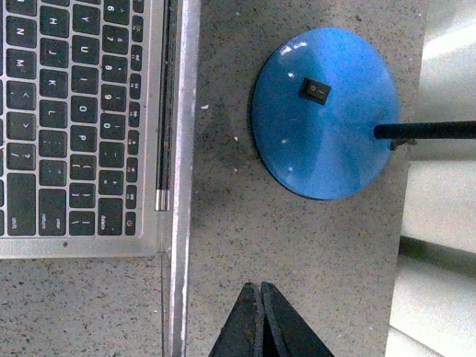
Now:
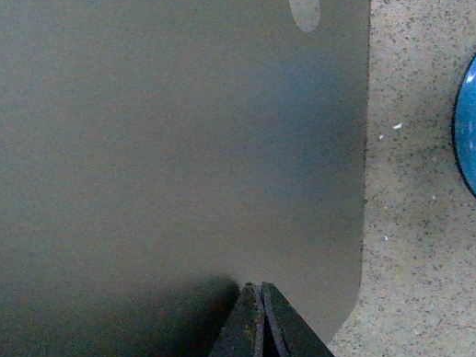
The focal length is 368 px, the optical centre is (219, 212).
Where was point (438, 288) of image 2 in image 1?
[239, 247]
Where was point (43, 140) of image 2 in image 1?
out of view
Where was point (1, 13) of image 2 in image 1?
out of view
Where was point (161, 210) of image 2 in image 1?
out of view
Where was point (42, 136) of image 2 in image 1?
out of view
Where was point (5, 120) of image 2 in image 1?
out of view
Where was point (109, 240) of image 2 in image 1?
out of view
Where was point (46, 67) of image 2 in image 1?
out of view
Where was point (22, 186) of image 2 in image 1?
out of view
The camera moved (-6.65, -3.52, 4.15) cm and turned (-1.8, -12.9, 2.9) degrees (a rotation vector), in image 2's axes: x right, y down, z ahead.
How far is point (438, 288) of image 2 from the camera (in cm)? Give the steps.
Match in image 1: (239, 247)
Lens distortion: small
Without the rotation = (239, 247) rotated by (1.8, 12.9, -2.9) degrees = (326, 233)
Shift in x = 326 - 438 = -112 px
Pixels from centre = 326 - 219 = 107 px
Depth = (focal length × move right - pixels from centre × move ahead) / shift = (368 × (-6.65) - 107 × 4.15) / (-112) = (-2447.2 - 444.05) / (-112) = -2891.25 / (-112) = 25.8 cm
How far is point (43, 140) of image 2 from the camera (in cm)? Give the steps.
Match in image 1: out of view, so can't triangulate
Estimated depth ≈ 6.1 cm
